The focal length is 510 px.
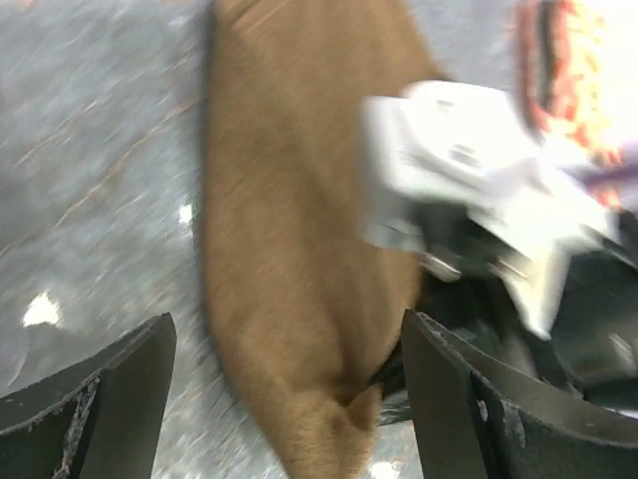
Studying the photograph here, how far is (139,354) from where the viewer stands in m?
0.112

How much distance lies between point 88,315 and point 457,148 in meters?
0.134

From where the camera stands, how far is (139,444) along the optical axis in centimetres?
11.1

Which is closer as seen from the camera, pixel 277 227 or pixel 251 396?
pixel 251 396

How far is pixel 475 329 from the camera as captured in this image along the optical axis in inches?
6.47

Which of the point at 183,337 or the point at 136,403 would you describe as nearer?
the point at 136,403

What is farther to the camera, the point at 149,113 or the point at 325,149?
the point at 325,149

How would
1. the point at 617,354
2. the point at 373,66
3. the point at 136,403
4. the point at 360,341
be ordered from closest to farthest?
the point at 136,403, the point at 617,354, the point at 360,341, the point at 373,66

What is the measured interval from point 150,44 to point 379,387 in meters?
0.184

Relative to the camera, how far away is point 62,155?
177mm

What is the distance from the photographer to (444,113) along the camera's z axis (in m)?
0.144

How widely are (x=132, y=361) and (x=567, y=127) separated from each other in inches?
21.31

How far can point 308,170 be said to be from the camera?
0.867ft

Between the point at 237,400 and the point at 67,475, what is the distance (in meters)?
0.146

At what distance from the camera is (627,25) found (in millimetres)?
665

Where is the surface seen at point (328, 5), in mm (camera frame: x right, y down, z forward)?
(5, -136, 302)

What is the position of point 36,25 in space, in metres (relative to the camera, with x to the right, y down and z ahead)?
(-0.100, -0.076, 0.177)

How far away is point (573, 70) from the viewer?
0.558 m

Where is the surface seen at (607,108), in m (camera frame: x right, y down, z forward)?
(0.321, -0.146, 0.585)

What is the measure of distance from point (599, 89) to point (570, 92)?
5.7cm

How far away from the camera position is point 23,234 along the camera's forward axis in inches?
6.44

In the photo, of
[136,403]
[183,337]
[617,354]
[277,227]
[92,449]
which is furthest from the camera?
[277,227]

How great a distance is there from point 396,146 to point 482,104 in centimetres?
3.6
